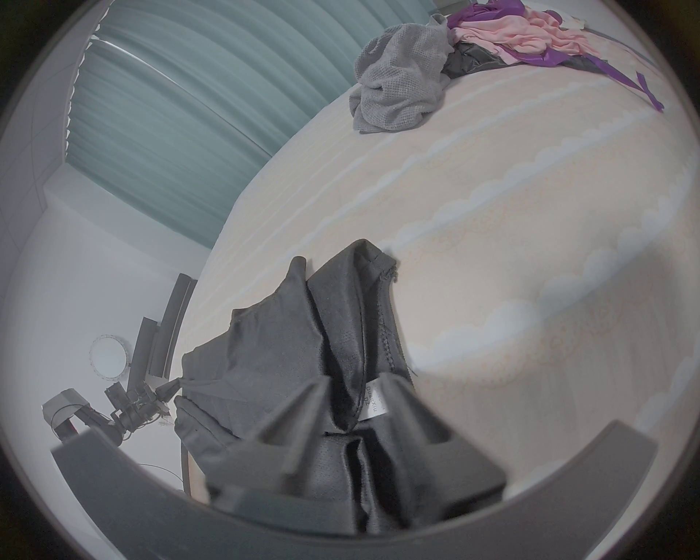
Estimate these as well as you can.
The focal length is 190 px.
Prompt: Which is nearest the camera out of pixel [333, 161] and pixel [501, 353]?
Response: pixel [501, 353]

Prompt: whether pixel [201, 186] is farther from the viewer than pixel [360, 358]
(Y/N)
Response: Y.

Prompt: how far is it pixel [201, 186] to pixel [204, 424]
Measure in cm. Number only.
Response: 206.5

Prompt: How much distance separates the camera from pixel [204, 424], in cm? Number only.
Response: 21.2

